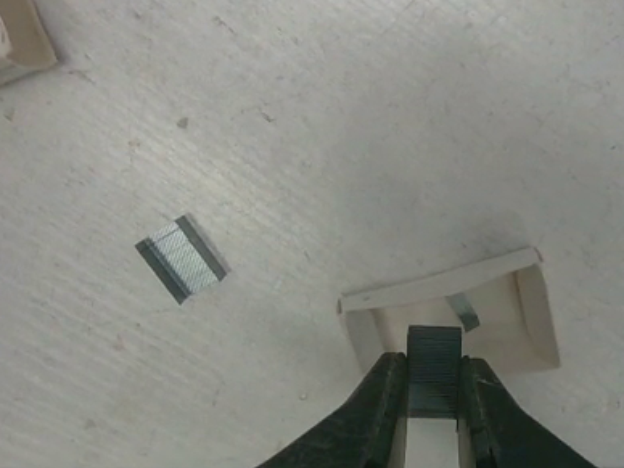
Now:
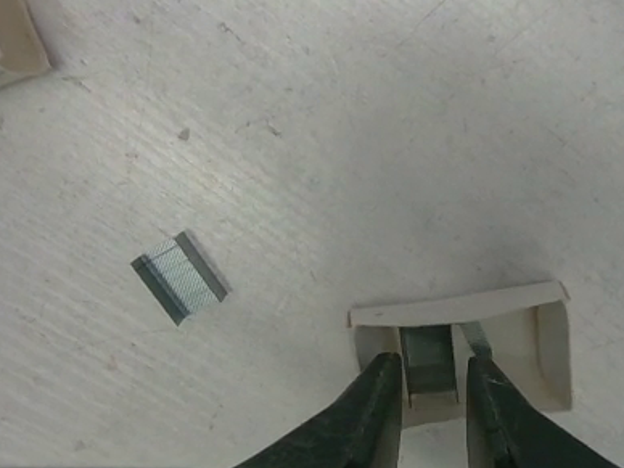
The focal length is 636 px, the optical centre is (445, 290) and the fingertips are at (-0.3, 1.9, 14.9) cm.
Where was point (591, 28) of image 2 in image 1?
[563, 13]
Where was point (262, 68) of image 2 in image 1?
[255, 58]
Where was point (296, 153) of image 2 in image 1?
[288, 138]
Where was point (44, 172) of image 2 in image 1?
[52, 162]
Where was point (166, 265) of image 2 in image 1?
[168, 247]
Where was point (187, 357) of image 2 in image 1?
[189, 336]
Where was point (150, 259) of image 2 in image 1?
[153, 242]
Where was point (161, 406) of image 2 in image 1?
[166, 384]
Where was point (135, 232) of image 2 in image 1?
[139, 217]
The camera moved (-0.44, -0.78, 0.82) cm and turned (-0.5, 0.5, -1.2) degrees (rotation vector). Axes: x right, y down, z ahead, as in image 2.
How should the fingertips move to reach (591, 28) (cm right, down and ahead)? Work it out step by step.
In image 1: (563, 13)
Lens distortion: small
Corrected for the turn = (563, 13) rotated by (0.5, -0.5, 1.2) degrees = (564, 9)
Parallax in x = 564 - 591 = -27 px
Pixels from centre = 564 - 445 = 119 px
Depth = (focal length * move right - pixels from centre * move ahead) / parallax = (636 * (-0.44) - 119 * 0.82) / (-27) = (-279.84 - 97.58) / (-27) = -377.42 / (-27) = 14.0 cm
Right of the camera = (x - centre x) * depth / focal length = (591 - 445) * 14.0 / 636 = 3.2 cm
Down from the camera = (y - centre y) * depth / focal length = (28 - 290) * 14.0 / 636 = -5.8 cm
From the fingertips = (right, down, depth) - fingertips = (3.2, -5.8, 14.0) - (-0.3, 1.9, 14.9) = (3.5, -7.7, -0.9) cm
Is that point where the fingertips would close? no
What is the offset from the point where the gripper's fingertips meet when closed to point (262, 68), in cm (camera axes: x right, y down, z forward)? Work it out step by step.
In image 1: (255, 58)
Lens distortion: small
Corrected for the turn = (255, 58) rotated by (0.5, -0.5, 1.2) degrees = (253, 47)
Parallax in y = 47 - 68 = -21 px
Pixels from centre = 47 - 290 = -243 px
Depth = (focal length * move down - pixels from centre * move ahead) / parallax = (636 * (-0.78) - (-243) * 0.82) / (-21) = (-496.08 - (-199.26)) / (-21) = -296.82 / (-21) = 14.1 cm
Right of the camera = (x - centre x) * depth / focal length = (262 - 445) * 14.1 / 636 = -4.1 cm
Down from the camera = (y - centre y) * depth / focal length = (68 - 290) * 14.1 / 636 = -4.9 cm
From the fingertips = (right, down, depth) - fingertips = (-4.1, -4.9, 14.1) - (-0.3, 1.9, 14.9) = (-3.8, -6.8, -0.8) cm
Is that point where the fingertips would close? no
